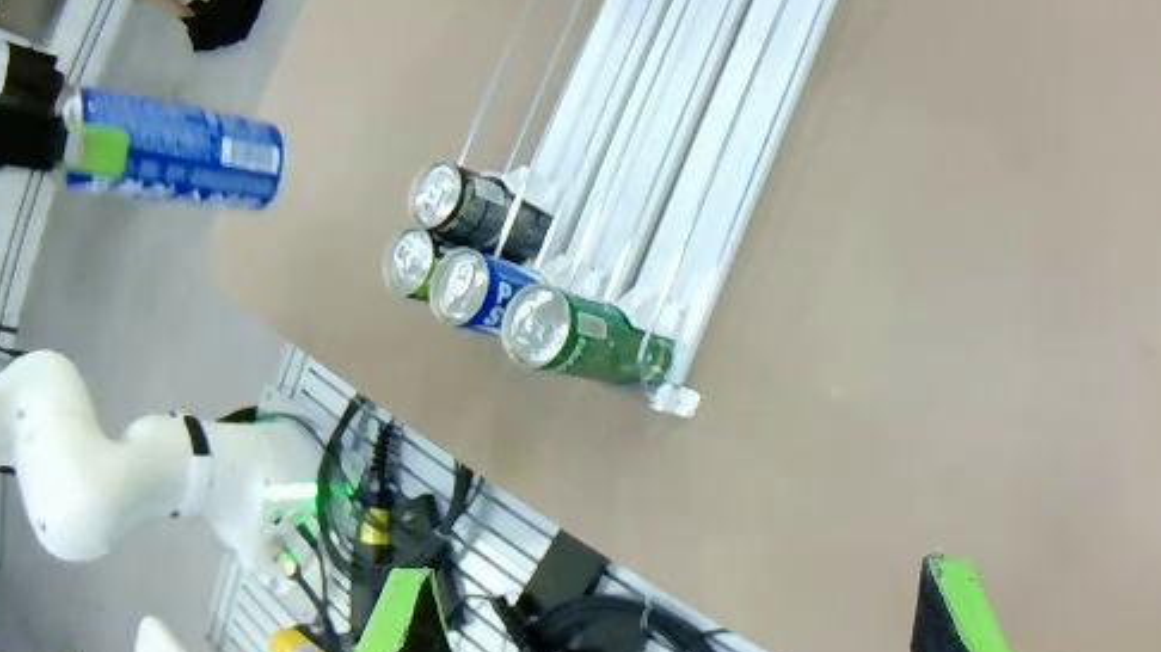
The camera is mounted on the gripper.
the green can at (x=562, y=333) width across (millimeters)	48
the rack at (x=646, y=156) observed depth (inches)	26.4
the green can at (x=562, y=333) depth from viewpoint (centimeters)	51.0
